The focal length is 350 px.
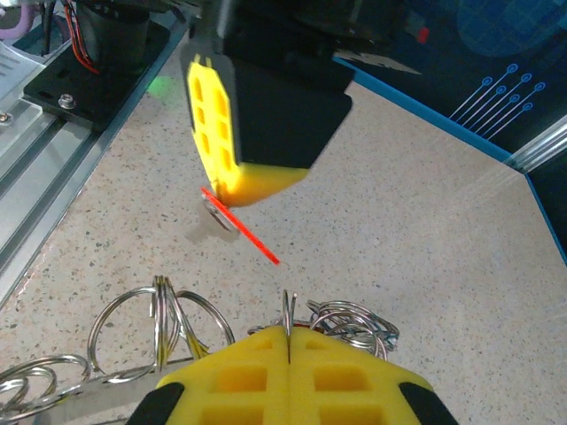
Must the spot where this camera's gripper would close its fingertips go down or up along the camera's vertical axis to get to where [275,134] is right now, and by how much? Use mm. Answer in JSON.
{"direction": "up", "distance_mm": 66}

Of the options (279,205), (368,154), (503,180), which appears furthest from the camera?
(503,180)

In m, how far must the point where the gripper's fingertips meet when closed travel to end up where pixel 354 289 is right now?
0.271

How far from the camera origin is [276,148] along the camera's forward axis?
5.33 inches

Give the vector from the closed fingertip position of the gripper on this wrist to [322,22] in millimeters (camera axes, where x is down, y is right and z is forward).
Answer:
(-96, 10, 17)

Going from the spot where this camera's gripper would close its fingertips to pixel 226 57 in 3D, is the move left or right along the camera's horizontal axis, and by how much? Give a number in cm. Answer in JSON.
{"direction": "left", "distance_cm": 2.0}

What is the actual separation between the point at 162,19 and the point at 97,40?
163 mm

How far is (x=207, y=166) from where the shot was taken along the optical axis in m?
0.161

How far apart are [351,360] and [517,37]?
742mm

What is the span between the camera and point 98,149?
30.9 centimetres

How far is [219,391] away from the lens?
2.60 inches

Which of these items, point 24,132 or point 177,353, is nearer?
point 177,353

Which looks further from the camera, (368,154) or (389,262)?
(368,154)

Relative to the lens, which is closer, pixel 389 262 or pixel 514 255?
pixel 389 262

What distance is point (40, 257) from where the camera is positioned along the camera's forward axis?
24.1cm

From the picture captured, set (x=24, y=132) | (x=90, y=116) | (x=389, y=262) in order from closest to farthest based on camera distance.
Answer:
(x=24, y=132) < (x=90, y=116) < (x=389, y=262)

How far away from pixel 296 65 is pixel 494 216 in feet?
1.848

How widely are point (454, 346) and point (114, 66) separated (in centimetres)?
45.7

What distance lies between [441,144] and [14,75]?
2.023 feet

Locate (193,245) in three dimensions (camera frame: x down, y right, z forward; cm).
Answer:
(2.6, -7.9, 29.9)

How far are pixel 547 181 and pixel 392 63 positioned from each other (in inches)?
31.22

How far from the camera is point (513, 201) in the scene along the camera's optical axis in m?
0.634

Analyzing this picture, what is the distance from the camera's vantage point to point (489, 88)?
67.4cm

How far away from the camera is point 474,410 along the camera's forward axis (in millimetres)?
335

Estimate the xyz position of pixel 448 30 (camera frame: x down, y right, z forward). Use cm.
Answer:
(-32.7, 28.8, 60.4)

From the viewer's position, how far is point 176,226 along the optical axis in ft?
0.990

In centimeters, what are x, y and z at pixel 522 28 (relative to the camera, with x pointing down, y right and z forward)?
(-32.1, 40.7, 58.8)
